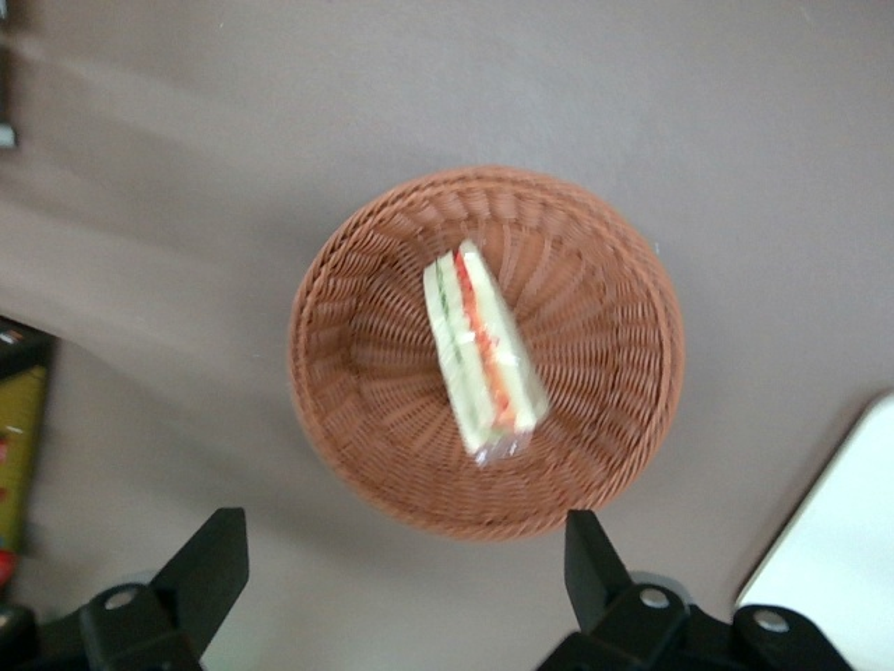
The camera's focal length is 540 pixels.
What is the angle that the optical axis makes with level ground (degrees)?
74 deg
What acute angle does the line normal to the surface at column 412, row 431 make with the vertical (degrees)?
1 deg
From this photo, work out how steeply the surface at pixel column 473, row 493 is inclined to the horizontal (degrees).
49 deg
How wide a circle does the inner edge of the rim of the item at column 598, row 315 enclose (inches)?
10.8 inches
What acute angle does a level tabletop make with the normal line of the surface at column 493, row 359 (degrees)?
47 deg
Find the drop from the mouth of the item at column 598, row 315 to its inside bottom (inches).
1.7 inches
